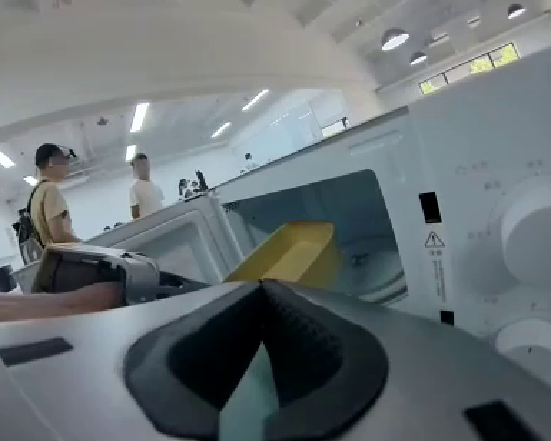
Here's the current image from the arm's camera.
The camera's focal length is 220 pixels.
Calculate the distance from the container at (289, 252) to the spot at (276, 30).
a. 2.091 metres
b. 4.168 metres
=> b
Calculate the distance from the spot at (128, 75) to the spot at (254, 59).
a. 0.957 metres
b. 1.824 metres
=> b
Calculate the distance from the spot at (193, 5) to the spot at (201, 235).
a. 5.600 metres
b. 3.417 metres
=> b
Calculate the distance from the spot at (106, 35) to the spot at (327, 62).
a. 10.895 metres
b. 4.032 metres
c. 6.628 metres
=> b
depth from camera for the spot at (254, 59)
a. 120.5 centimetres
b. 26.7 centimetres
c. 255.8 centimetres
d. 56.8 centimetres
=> c
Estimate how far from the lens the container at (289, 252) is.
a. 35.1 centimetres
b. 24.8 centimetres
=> a
